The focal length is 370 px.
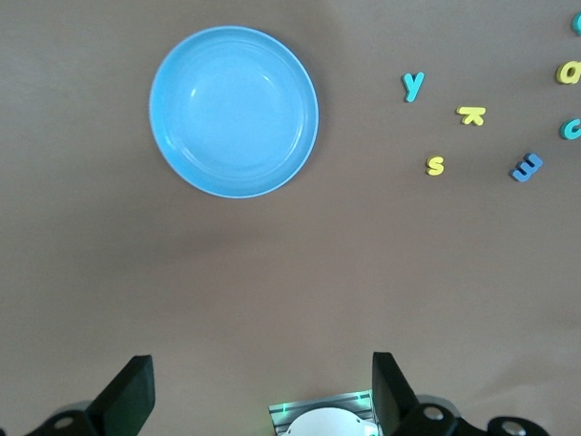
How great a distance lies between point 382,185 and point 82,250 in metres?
0.43

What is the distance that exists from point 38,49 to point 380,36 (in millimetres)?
394

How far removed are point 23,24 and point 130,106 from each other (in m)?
0.14

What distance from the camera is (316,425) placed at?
62.7cm

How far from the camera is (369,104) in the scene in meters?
0.46

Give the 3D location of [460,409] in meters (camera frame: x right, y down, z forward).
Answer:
(0.308, 0.348, 0.665)

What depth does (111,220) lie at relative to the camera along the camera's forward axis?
0.50 meters

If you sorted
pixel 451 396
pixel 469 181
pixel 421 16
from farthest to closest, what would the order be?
pixel 451 396 → pixel 469 181 → pixel 421 16

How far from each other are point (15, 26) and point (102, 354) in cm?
46.9

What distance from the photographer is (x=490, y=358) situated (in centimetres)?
62.1

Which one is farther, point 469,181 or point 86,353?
point 86,353

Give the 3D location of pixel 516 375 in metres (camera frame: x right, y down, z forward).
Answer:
(0.393, 0.274, 0.637)

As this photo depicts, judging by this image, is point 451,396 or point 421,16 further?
point 451,396

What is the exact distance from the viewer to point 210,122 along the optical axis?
0.45m

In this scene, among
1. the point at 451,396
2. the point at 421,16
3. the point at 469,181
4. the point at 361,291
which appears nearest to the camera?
the point at 421,16

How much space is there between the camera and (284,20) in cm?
42.0

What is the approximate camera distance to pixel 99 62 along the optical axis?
428mm

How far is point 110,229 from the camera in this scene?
50.7 cm

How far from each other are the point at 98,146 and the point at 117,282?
0.659 ft

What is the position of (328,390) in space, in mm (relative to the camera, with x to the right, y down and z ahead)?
(66, 298, 634)

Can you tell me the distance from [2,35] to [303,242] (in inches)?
17.10

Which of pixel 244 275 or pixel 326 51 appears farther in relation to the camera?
pixel 244 275

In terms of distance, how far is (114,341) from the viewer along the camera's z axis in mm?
578
